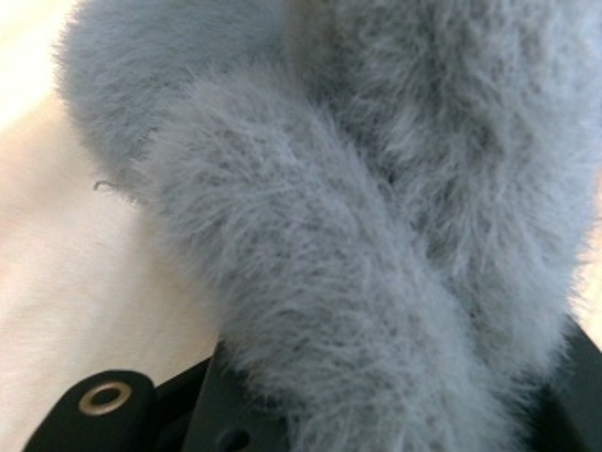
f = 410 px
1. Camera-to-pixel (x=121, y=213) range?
145mm
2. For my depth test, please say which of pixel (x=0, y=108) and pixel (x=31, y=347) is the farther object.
pixel (x=0, y=108)
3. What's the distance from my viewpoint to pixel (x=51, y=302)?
131mm
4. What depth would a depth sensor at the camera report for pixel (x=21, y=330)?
127mm
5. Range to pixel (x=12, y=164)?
144mm
